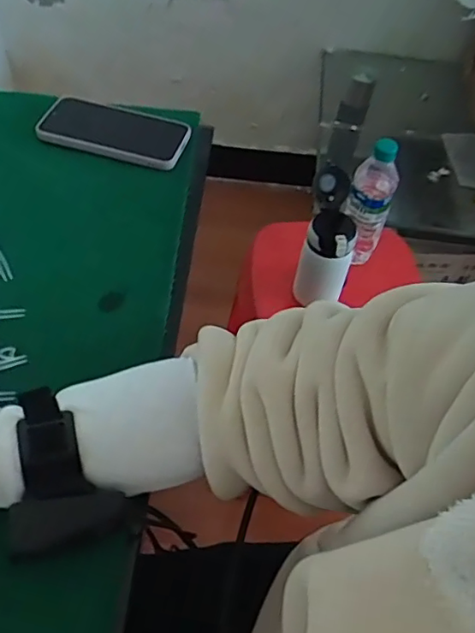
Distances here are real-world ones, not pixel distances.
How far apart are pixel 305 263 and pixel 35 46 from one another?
3.584ft

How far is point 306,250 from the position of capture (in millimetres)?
821

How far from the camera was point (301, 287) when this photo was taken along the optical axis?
0.874 meters

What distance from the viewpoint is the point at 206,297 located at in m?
1.525

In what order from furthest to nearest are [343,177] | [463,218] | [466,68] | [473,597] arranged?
[466,68] > [463,218] > [343,177] > [473,597]

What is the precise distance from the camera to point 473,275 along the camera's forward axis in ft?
4.609

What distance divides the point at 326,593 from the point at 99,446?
0.554 feet

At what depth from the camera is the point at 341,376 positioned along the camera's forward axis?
1.054ft

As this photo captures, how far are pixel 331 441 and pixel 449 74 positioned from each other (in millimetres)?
1185

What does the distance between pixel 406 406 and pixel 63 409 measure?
0.218 m

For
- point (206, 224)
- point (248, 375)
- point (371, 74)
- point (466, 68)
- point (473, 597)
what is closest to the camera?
point (473, 597)

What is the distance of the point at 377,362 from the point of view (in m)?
0.314

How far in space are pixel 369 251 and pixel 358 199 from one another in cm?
11.7

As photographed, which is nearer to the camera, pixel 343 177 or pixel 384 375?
pixel 384 375

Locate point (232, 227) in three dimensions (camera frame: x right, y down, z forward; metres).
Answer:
(-0.014, -0.243, 1.588)

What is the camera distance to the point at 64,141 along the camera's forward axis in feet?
2.026

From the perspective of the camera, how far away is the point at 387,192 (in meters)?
0.878

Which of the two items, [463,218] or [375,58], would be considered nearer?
[463,218]

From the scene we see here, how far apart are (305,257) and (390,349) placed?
0.528 m

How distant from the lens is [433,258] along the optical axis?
136.4 cm

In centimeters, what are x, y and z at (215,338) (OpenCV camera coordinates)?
(-1.6, 1.6, 42.1)

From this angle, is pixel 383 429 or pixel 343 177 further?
pixel 343 177

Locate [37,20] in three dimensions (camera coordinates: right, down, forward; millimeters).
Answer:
(-494, -731, 1431)
